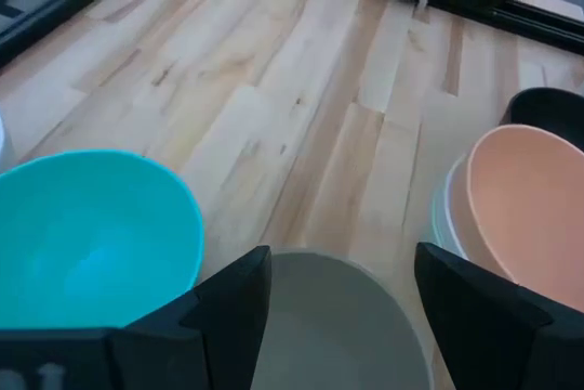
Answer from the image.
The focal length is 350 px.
<question>For a person standing where the camera is and facing the same way, which hand, right or left, is farther from the turquoise bowl seen at <81, 225>? Answer in JSON.</question>
<answer>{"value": "right"}</answer>
<question>To set a cup down as far from the turquoise bowl seen at <81, 225> as possible, which side of the image should it go on, right or left? Answer in JSON.</question>
<answer>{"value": "right"}</answer>
